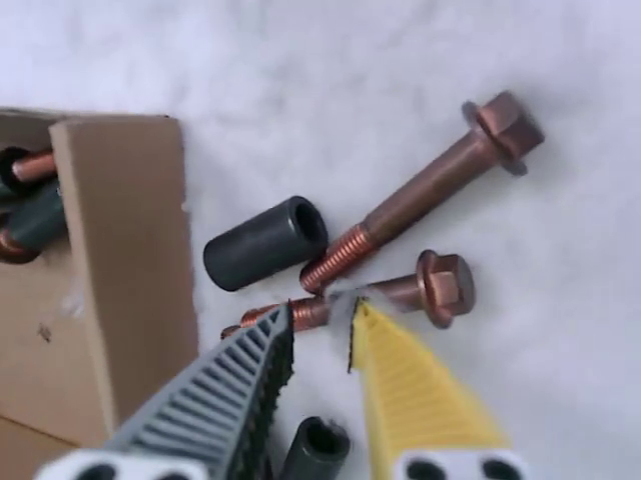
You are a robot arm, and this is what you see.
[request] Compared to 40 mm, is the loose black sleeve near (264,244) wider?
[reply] nope
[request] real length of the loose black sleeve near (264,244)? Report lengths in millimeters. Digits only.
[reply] 41
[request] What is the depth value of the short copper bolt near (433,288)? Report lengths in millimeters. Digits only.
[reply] 118
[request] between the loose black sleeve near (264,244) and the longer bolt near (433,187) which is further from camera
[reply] loose black sleeve
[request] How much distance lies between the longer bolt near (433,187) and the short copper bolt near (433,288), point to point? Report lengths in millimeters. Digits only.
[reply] 26
